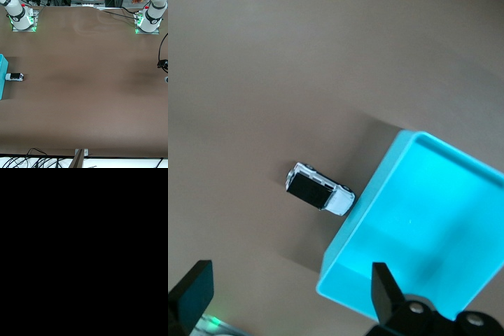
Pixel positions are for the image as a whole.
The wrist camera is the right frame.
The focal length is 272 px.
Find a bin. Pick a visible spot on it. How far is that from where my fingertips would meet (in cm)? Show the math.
Where the fingertips would meet: at (294, 267), depth ≈ 16.4 cm
Bin: at (437, 231), depth ≈ 45.4 cm
Forward = object depth - fingertip depth = 45.4 - 16.4 = 29.0 cm
Right of the fingertips ≈ 22.1 cm
Down from the fingertips ≈ 4.5 cm
Distance = sqrt(forward^2 + right^2 + down^2) = sqrt(29.0^2 + 22.1^2 + 4.5^2) = 36.7 cm
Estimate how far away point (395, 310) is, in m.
0.110
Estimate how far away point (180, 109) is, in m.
0.422
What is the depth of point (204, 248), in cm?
48.9
